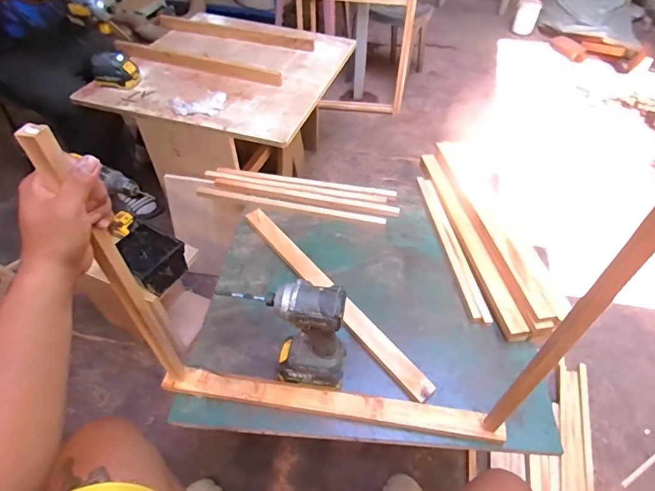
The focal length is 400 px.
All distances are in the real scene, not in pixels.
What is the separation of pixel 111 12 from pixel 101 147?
50.7 cm

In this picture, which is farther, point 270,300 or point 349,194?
point 349,194

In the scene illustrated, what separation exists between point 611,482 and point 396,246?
0.855 m

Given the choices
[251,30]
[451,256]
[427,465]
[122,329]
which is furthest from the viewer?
[251,30]

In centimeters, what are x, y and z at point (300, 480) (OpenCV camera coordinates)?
(-6.7, 59.7, 102.4)

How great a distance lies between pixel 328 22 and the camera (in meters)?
2.242

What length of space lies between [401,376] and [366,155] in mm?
1422

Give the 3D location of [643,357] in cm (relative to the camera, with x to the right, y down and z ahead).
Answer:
(100.9, 35.9, 120.3)

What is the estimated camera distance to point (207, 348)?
79.5 centimetres

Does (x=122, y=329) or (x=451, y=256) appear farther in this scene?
(x=122, y=329)

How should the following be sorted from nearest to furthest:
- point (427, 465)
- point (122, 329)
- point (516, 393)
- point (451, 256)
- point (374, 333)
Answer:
point (516, 393), point (374, 333), point (451, 256), point (427, 465), point (122, 329)

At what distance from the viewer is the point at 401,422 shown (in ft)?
2.185

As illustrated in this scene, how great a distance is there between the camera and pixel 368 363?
757 mm

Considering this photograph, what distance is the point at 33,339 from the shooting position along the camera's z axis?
0.375 meters

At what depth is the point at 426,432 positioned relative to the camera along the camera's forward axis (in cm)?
65.5

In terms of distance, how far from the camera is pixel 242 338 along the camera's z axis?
799 millimetres

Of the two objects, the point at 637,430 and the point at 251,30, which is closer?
the point at 637,430

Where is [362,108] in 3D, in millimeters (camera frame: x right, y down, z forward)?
(196, -756, 2198)

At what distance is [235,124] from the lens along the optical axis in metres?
1.113

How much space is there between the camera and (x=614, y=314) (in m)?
1.290

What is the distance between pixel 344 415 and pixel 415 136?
1.706 m

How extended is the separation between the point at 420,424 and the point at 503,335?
26.5 cm

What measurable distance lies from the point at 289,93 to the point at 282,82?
49 mm
